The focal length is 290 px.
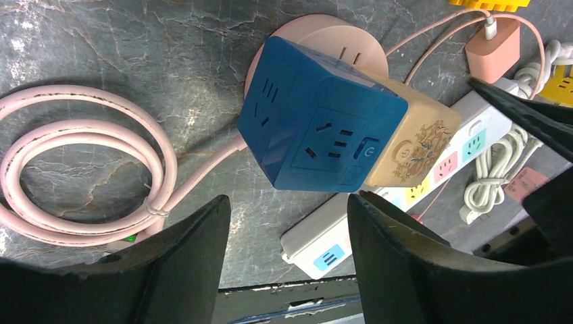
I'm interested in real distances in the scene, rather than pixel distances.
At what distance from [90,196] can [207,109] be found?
9.6 cm

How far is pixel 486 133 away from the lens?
1.076 feet

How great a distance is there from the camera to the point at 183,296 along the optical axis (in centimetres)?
8.2

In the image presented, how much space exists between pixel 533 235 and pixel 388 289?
139 millimetres

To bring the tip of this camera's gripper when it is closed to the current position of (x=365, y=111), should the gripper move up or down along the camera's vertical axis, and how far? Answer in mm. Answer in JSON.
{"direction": "up", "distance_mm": 42}

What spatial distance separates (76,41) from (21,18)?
20mm

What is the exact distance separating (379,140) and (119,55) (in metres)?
0.144

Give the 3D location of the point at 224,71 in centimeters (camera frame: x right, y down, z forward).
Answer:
(-4.2, -5.8, 18.4)

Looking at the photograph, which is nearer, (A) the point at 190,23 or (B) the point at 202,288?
(B) the point at 202,288

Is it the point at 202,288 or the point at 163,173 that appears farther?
the point at 163,173

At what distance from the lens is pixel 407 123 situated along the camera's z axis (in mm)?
154

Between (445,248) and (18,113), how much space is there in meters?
0.200

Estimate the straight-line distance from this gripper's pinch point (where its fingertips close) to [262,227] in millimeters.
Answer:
150

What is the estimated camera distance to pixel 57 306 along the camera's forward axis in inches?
1.67

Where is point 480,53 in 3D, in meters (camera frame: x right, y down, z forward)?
(0.172, -0.100, 0.264)

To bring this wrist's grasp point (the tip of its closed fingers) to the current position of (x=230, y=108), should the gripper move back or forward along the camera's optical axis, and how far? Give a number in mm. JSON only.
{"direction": "forward", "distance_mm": 51}

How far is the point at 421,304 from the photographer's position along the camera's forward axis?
0.214 feet

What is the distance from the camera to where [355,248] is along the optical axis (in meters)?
0.129

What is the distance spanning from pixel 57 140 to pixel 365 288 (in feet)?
0.558

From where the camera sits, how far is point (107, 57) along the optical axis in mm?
151

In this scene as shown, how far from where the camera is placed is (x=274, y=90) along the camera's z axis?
0.141 m

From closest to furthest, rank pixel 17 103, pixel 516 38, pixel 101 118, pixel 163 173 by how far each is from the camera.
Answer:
pixel 17 103
pixel 101 118
pixel 163 173
pixel 516 38

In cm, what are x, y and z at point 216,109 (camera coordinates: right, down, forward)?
(-5.0, -3.6, 19.6)

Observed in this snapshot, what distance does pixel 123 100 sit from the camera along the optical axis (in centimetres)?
15.7

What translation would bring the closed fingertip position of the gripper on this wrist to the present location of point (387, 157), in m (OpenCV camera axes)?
(0.056, -0.022, 0.014)

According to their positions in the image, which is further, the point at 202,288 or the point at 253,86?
the point at 253,86

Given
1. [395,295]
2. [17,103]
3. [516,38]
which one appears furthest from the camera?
[516,38]
